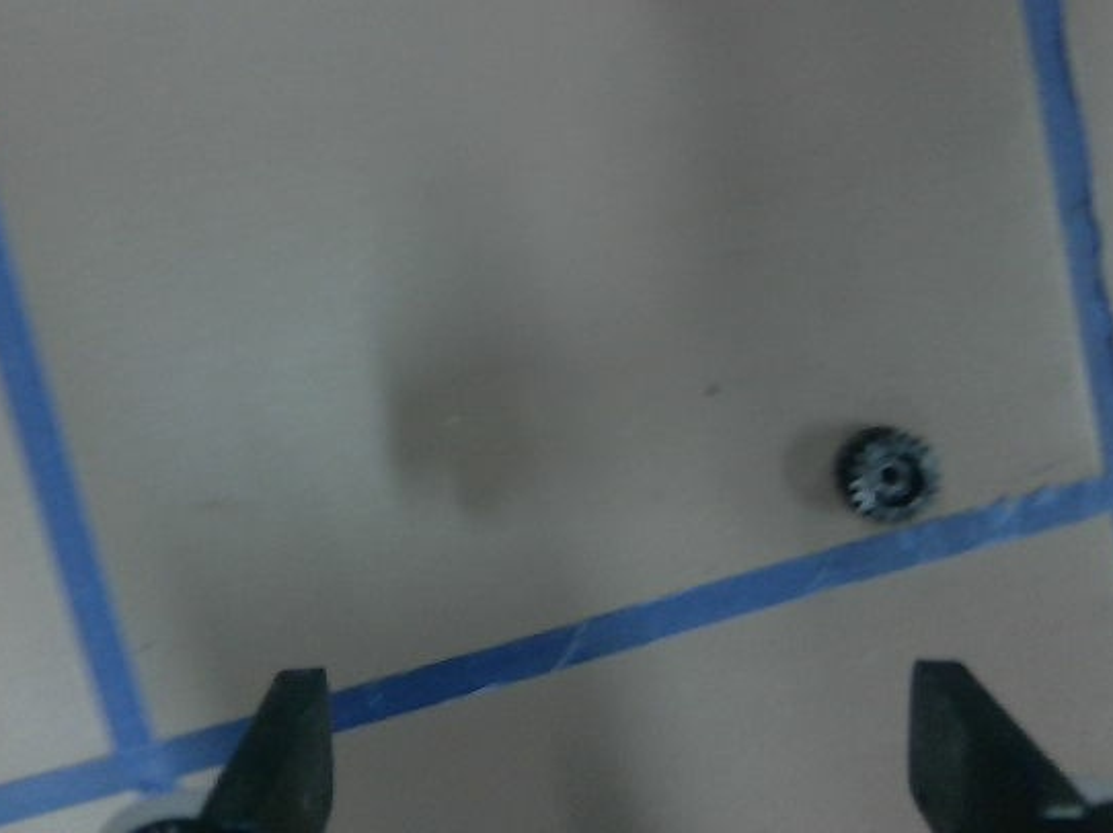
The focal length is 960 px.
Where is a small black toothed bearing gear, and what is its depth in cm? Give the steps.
Position in the image: (888, 474)
Edge pixels: (836, 474), (937, 474)
Size in pixels = 937 - 836 = 101 px
Physical size ≈ 2.4 cm
Depth = focal length × physical size / size in pixels = 960 × 2.4 / 101 = 22.8 cm
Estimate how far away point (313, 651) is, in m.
0.23
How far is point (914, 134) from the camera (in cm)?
21.7
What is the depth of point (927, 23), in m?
0.21
